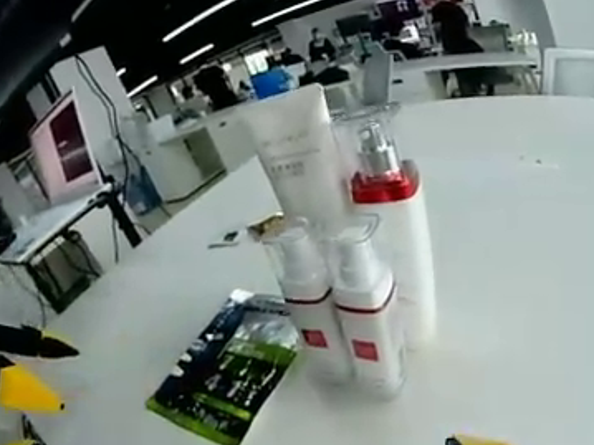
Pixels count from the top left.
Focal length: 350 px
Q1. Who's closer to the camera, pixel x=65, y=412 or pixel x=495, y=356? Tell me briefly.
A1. It's pixel x=495, y=356.

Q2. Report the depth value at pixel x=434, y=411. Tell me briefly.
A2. That's 7.3 inches.

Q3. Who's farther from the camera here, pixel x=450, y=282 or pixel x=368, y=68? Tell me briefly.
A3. Probably pixel x=368, y=68.

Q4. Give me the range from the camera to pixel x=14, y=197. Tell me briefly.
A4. I'd estimate 145.9 inches.

